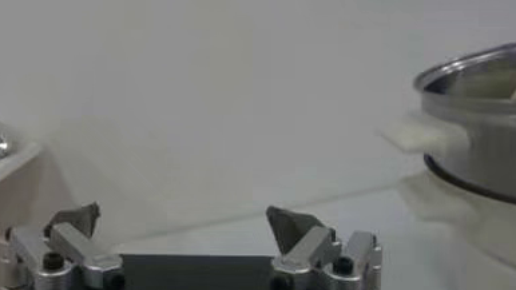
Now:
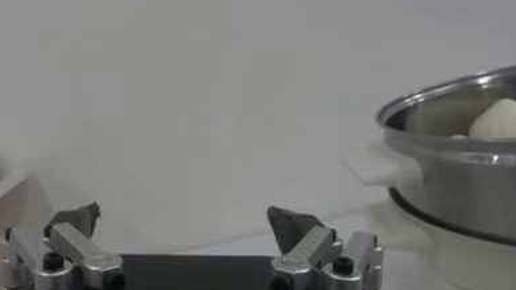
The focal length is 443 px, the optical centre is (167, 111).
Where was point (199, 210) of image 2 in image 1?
[217, 185]
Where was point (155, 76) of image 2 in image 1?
[173, 48]
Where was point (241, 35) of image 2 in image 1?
[262, 4]
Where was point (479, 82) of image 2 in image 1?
out of view
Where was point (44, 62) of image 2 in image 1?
[58, 33]
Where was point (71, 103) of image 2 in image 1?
[86, 75]
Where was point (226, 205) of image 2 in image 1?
[244, 180]
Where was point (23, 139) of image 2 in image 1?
[37, 112]
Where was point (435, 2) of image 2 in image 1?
out of view
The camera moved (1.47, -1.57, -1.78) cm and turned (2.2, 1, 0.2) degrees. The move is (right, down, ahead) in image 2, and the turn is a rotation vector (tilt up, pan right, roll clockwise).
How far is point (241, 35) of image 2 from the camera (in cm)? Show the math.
Match in image 1: (262, 4)
Lens distortion: small
Corrected for the turn = (262, 4) rotated by (-2.2, -1, -0.2) degrees = (253, 22)
Parallax in y = 22 − 35 = -13 px
Pixels from centre = 22 − 111 = -89 px
Depth = (focal length × move down − pixels from centre × move ahead) ÷ parallax = (443 × (-1.57) − (-89) × (-1.78)) ÷ (-13) = (-695.51 − 158.42) ÷ (-13) = -853.93 ÷ (-13) = 65.7 cm
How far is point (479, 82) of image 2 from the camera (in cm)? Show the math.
Match in image 1: out of view, so can't triangulate
Depth by eye ≈ 46.4 cm
